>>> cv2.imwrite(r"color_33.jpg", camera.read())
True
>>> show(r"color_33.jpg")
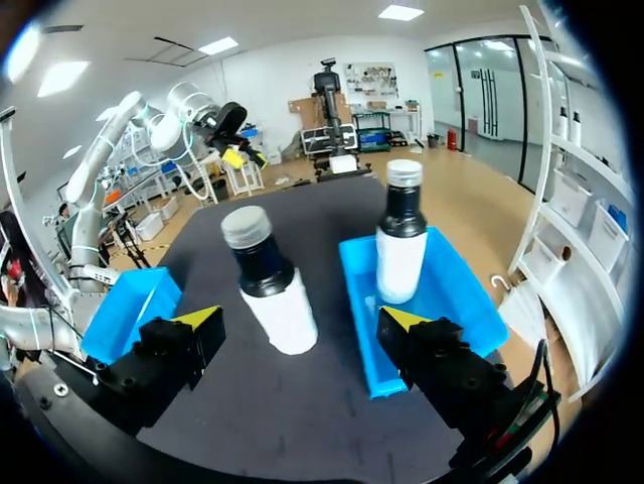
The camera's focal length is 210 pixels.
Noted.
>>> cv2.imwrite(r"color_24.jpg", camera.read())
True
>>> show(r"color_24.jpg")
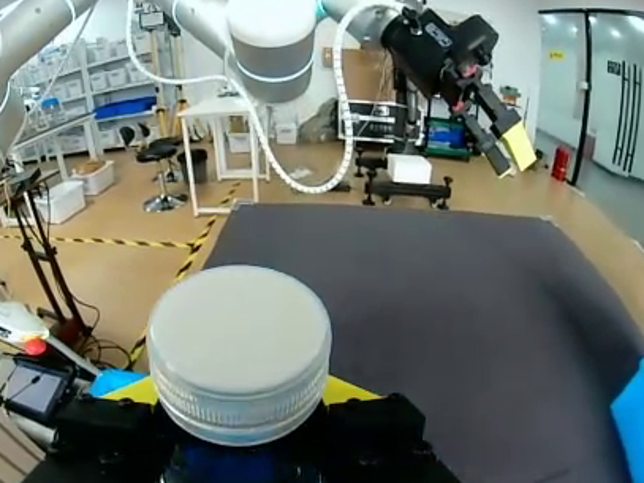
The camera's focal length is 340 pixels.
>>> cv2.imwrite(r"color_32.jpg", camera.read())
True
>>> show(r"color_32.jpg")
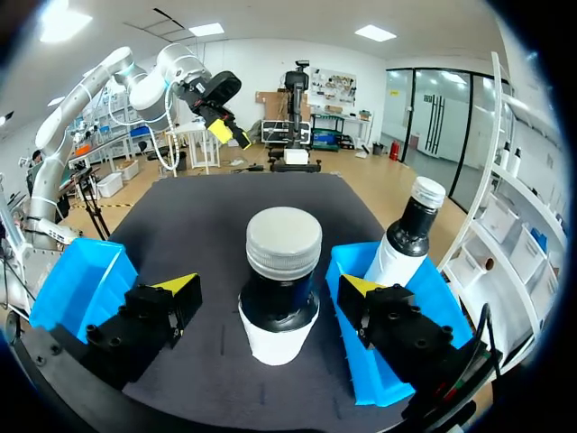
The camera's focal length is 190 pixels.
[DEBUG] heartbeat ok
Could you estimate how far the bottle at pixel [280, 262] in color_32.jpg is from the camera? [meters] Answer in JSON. {"estimate_m": 0.087}
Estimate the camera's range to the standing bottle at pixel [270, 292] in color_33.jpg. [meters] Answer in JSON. {"estimate_m": 0.189}
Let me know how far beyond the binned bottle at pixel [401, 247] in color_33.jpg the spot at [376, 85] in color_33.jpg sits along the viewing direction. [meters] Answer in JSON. {"estimate_m": 3.160}
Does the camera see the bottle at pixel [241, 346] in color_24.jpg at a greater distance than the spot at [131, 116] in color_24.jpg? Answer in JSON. {"estimate": false}
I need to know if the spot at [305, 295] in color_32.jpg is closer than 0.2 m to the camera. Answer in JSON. {"estimate": true}
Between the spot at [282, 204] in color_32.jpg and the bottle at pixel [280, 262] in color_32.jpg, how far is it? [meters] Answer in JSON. {"estimate_m": 0.409}
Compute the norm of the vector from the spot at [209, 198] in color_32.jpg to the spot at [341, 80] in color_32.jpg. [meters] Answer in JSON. {"estimate_m": 4.472}
